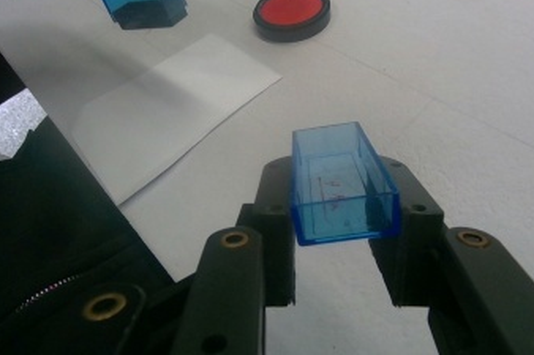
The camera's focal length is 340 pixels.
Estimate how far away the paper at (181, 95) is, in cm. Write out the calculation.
Actual span ≈ 14.8 cm
Opposite edges: (89, 165), (241, 51)
Apparent span = √((241 − 89)² + (165 − 51)²) = 190 px
Distance = focal length × actual span / apparent span = 340 × 14.8 / 190 = 26.5 cm
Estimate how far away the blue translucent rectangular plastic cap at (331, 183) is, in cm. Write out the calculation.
Actual span ≈ 2.5 cm
Opposite edges: (292, 187), (391, 177)
Apparent span = √((391 − 292)² + (187 − 177)²) = 100 px
Distance = focal length × actual span / apparent span = 340 × 2.5 / 100 = 8.5 cm
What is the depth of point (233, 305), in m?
0.054
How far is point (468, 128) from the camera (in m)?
0.219
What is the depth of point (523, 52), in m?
0.250
